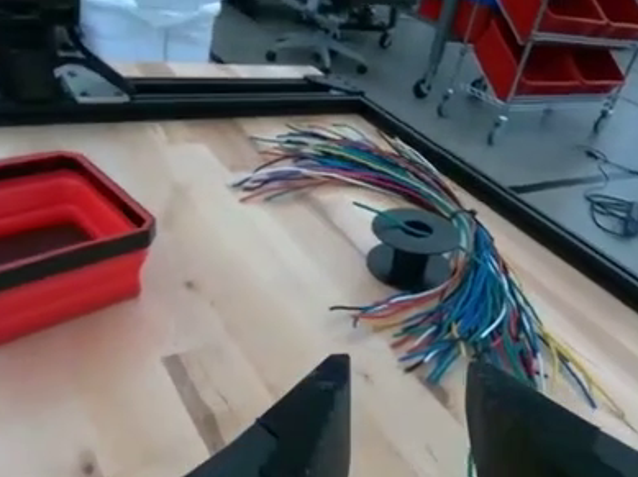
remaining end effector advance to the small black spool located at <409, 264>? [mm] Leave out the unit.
280
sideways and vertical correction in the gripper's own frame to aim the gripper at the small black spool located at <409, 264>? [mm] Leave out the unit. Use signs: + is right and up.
[24, -66]
